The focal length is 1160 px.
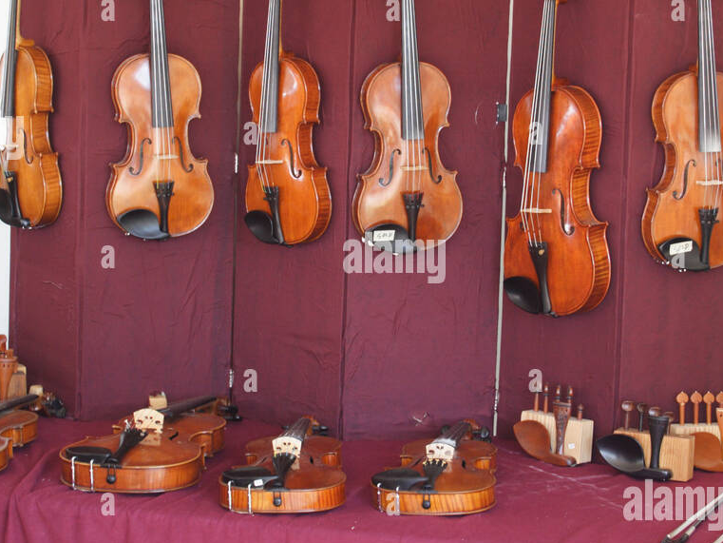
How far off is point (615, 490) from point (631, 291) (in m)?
0.60

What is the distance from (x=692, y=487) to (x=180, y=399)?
1720mm

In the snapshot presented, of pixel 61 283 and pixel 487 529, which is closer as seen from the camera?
pixel 487 529

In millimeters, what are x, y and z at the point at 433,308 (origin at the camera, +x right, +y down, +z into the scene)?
(235, 121, 3757)

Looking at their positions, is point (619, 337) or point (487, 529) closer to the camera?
point (487, 529)

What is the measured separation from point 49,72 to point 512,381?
1787 millimetres

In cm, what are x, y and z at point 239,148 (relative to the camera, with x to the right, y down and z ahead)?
(-41, -42, 397)

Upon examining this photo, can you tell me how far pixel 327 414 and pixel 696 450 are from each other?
1.17 meters

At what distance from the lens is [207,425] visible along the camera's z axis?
11.5 feet

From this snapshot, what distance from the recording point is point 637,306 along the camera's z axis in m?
3.44

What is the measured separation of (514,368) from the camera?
12.4 feet

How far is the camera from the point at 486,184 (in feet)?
12.3

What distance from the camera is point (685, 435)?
11.0ft

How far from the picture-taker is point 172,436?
339cm

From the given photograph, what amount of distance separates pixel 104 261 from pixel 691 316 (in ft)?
6.19

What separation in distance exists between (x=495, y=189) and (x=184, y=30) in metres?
1.15

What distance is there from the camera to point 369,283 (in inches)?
146

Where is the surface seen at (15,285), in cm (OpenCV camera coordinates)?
(-118, 5, 400)

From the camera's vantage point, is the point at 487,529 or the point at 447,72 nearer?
the point at 487,529

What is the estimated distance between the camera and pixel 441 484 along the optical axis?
3.00 meters

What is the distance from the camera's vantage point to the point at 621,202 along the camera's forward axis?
341 centimetres
